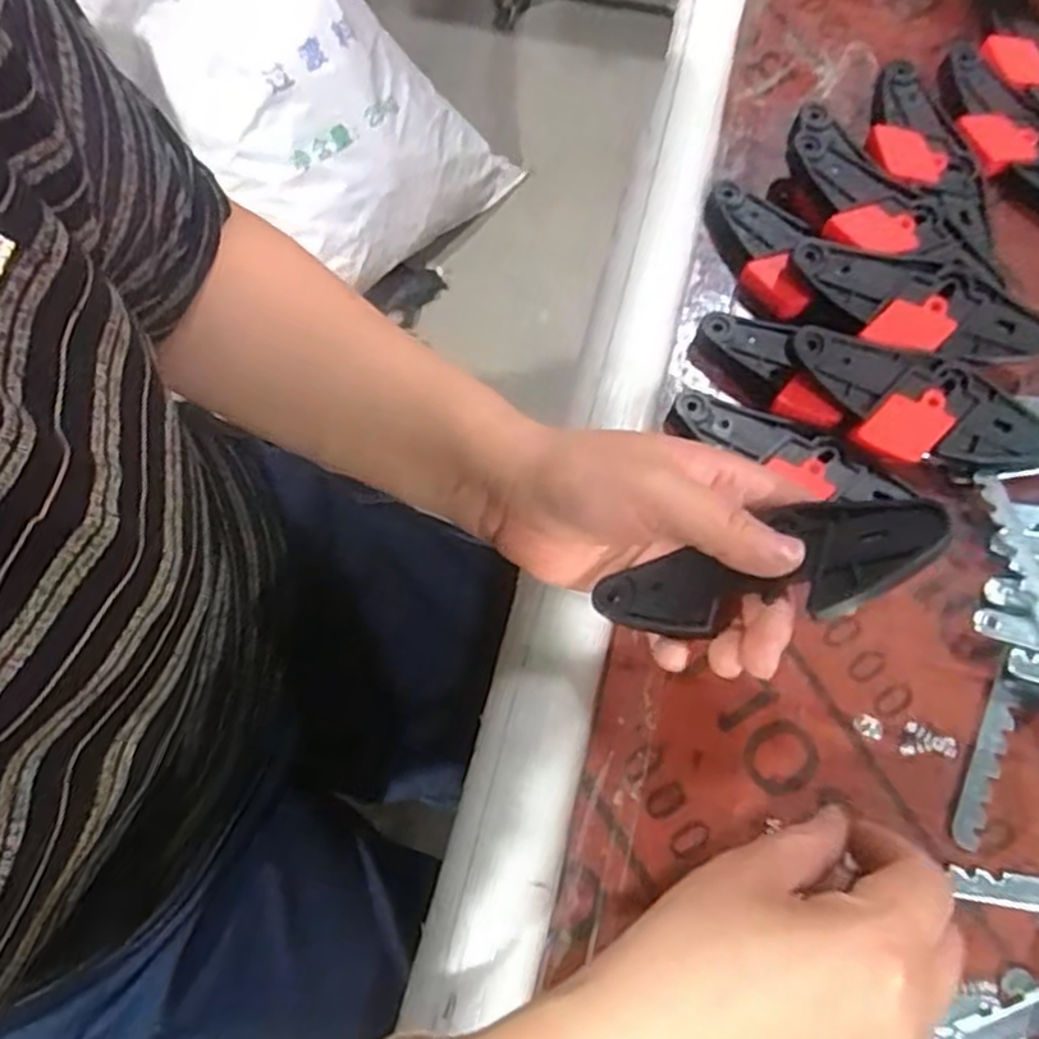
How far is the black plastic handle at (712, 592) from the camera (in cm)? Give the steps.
Edges: (591, 601), (951, 535)
Actual size ≈ 13.2 cm
Size in pixels = √((951 − 591)² + (601 − 535)²) = 366 px
Focal length ≈ 820 px
Distance = focal length × actual size / size in pixels = 820 × 13.2 / 366 = 29.6 cm
